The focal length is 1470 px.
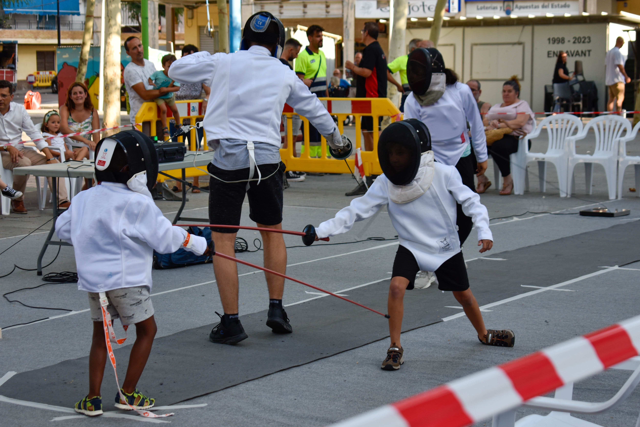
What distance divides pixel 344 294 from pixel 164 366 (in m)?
3.09

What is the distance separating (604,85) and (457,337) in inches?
1456

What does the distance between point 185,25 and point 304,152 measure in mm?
55096

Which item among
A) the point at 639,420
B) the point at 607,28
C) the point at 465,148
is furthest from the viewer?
the point at 607,28

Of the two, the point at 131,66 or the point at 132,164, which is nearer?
the point at 132,164

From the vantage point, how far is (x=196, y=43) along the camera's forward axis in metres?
76.6

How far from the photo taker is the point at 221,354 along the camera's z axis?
26.5 ft

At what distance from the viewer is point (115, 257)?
251 inches

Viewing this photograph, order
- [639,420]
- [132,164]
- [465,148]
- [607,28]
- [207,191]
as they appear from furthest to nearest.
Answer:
[607,28], [207,191], [465,148], [132,164], [639,420]

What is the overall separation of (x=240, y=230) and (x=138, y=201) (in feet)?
29.0

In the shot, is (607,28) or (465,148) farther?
(607,28)

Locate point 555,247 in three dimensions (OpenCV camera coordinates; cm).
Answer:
(218, 31, 1365)

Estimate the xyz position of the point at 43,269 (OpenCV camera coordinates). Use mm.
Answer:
(-2332, 475, 12414)

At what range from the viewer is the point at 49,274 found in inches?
471

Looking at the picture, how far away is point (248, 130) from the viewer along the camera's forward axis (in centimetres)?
840

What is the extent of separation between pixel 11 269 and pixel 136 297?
6166 mm

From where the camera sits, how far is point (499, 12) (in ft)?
196

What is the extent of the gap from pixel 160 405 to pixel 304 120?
16.5 m

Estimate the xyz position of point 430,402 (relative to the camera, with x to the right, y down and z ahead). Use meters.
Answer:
(0.20, 0.35, 2.71)

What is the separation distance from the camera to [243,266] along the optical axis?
1289cm

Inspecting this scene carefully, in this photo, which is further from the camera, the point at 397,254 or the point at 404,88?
the point at 404,88

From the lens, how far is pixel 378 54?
2148 centimetres

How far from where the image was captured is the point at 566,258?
12.7 metres
